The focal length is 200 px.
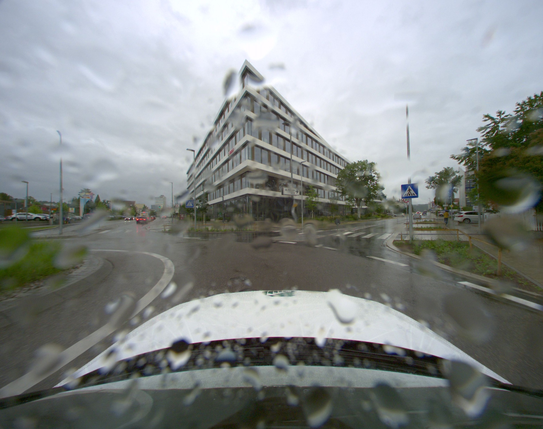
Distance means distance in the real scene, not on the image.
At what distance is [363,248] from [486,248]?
475 centimetres

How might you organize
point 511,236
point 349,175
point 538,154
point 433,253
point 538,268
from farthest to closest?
point 349,175 → point 511,236 → point 538,154 → point 433,253 → point 538,268

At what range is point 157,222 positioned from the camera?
19104 millimetres

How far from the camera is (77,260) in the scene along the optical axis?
505 cm

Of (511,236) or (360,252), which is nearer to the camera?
(360,252)

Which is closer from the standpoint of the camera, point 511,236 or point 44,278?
point 44,278

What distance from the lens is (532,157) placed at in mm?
9607

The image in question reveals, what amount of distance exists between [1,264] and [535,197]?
1859cm

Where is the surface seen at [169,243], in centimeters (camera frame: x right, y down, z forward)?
(-1012, 284, 1939)

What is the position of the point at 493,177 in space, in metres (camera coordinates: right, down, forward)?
(12.17, -1.99, 11.33)

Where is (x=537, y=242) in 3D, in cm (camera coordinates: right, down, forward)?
(1136, 126, 879)

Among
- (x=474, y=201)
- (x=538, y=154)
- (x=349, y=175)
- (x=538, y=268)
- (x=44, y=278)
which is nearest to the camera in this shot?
(x=44, y=278)

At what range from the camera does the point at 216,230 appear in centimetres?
2008

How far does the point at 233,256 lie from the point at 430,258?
6.97 metres

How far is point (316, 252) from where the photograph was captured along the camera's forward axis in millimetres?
8201

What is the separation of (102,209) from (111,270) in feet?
293

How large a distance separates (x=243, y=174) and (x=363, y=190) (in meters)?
25.7

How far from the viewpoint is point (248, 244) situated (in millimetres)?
10652

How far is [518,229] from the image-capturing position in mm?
11994

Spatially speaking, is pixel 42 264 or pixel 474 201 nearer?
pixel 42 264

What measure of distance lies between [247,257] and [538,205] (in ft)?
47.3

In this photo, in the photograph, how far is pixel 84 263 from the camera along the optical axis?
18.8 ft

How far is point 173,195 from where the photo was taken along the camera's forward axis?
19.7 meters
